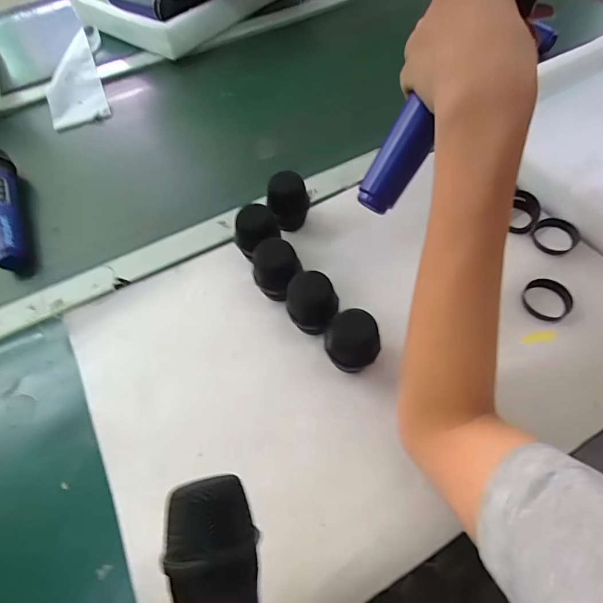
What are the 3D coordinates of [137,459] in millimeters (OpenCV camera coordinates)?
(-138, 133, 321)

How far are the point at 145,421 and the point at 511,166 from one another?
1.119ft

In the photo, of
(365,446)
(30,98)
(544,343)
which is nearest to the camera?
(365,446)

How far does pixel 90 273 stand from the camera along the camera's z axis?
1.406ft

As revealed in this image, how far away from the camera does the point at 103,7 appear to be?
72.9cm

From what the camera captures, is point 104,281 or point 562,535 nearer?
point 562,535

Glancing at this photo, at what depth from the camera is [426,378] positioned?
25.5cm

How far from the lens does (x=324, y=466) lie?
317 millimetres

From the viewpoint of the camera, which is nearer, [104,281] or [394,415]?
[394,415]

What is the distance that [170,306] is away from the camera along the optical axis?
15.75 inches

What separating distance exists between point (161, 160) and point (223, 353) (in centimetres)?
55.0

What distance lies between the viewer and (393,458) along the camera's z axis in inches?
12.44

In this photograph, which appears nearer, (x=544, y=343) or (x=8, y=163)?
(x=544, y=343)

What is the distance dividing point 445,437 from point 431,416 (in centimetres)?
1.5

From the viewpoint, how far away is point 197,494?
0.201 metres

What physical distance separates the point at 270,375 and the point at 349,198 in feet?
0.752

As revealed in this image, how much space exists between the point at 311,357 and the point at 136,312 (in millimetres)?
189

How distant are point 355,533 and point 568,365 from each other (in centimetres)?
23.9

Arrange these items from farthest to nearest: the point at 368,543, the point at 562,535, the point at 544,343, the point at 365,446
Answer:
the point at 544,343 > the point at 365,446 > the point at 368,543 > the point at 562,535

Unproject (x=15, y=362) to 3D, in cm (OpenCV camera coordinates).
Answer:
(-27.9, 5.9, 37.4)

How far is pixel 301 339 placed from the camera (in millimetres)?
373

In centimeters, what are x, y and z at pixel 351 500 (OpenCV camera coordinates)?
(3.9, 15.6, 30.2)

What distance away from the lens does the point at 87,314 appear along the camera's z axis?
0.395 meters
